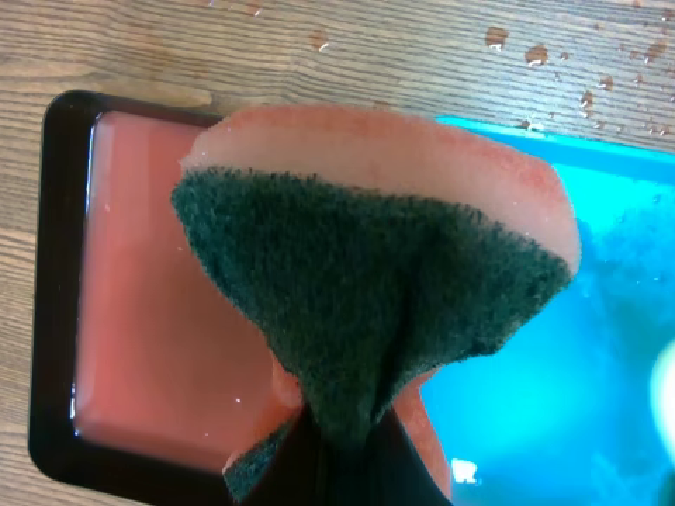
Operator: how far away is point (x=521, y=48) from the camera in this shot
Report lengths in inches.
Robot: The camera is 10.8 in from point (x=521, y=48).
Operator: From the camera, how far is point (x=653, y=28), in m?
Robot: Maybe 0.263 m.
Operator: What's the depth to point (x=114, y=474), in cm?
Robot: It's roughly 34.1 cm from the lens.
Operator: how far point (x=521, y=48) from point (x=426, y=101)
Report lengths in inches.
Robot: Somewhere around 2.5 in.
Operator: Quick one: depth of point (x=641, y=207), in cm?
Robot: Maybe 27.8 cm.
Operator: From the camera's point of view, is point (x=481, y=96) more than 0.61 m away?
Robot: No
